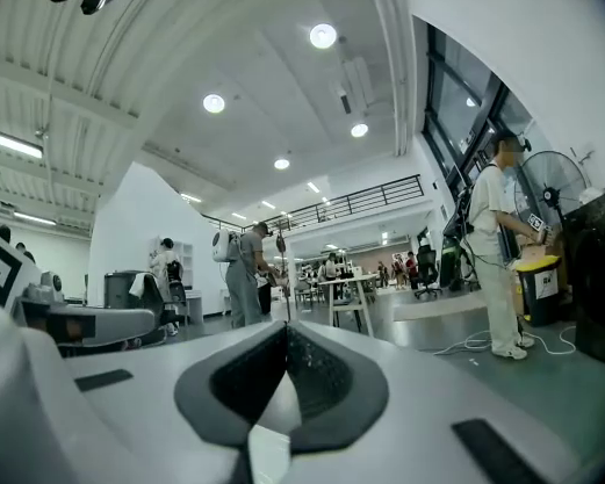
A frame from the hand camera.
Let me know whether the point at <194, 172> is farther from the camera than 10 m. No
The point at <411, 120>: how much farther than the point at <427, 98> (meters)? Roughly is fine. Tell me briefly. The point at <411, 120> is 0.9 m farther back.
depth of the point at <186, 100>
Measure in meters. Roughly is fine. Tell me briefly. The camera is 3.4 m from the point at <186, 100>.
